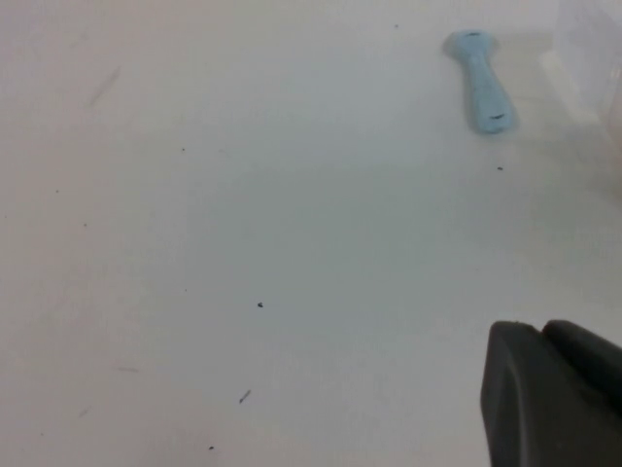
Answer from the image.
> Is distance camera to the surface at <464, 121> smaller than 0.2 meters?
No.
> If I'm looking through this camera, how far away is the surface at <591, 92> (m)? A rough figure will do.
About 0.39 meters.
> what is distance of the surface at <376, 185> to the camera
Measure in m. A rough figure will do.
About 0.36 meters.
> Kindly provide the distance between the surface at <290, 297> and the surface at <464, 121>. Measure in m. A rough figure will do.
About 0.18 meters.
> Quick one: depth of the surface at <589, 379> (m)? A rough figure will do.
About 0.09 meters.
> What is the true 3D distance from the surface at <591, 92> to the surface at <109, 57> (m)? A rough figure will do.
About 0.37 meters.
> Relative to the camera, is the surface at <109, 57> nearer than the surface at <290, 297>?
No.
> Distance of the surface at <348, 60> from the lens (m)? A rough figure will do.
About 0.46 meters.
